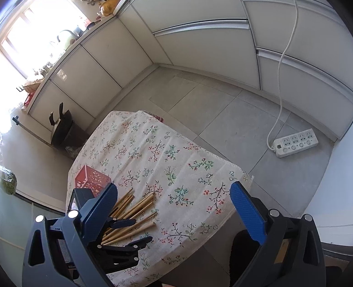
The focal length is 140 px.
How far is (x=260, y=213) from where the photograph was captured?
66 millimetres

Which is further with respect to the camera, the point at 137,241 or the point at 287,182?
the point at 287,182

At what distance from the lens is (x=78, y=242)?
0.137 feet

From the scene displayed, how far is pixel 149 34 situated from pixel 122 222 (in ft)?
3.701

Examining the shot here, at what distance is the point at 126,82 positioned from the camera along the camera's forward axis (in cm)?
123.2

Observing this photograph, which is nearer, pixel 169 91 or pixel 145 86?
pixel 169 91

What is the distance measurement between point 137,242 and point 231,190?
0.200m

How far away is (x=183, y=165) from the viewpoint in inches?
12.29

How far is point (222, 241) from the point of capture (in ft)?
1.271

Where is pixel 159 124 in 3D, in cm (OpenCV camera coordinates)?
(-5.3, -5.8, 42.5)

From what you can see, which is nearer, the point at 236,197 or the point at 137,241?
the point at 236,197

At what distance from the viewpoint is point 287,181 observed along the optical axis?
0.378 m

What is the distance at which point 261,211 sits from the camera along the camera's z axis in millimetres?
68

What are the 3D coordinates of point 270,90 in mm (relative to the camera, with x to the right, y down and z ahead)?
(402, -226, 468)

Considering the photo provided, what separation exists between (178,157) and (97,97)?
1.205 metres

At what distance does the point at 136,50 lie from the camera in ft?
3.575

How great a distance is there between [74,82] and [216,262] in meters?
1.541
